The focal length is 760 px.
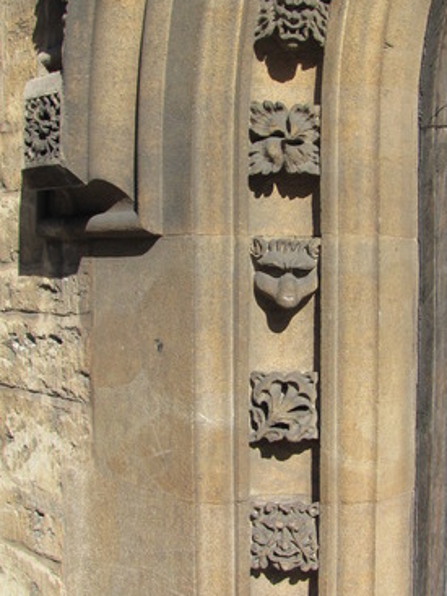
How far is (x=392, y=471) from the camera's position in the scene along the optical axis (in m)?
1.66

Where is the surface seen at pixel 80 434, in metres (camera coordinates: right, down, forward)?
(-0.34, 0.33, 1.86)

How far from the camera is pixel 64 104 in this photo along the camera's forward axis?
1600 millimetres

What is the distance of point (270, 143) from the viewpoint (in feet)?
5.17

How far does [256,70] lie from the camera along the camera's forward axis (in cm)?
161

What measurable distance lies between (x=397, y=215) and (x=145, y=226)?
1.80 ft

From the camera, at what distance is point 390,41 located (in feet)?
5.28

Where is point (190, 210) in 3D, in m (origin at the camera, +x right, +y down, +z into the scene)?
(-0.07, -0.18, 1.56)

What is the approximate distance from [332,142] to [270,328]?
0.42 m

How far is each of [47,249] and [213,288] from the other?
0.55 m

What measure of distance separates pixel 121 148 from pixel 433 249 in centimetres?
73

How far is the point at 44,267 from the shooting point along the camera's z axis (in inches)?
76.2

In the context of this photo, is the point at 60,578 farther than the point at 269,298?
Yes

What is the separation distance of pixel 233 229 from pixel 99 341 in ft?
1.45

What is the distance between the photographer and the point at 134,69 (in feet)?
5.27

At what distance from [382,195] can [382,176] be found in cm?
4

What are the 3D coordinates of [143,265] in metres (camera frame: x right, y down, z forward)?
(-0.17, -0.07, 1.67)

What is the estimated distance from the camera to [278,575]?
1.70 meters

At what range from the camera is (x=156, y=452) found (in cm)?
168

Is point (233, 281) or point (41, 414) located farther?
point (41, 414)
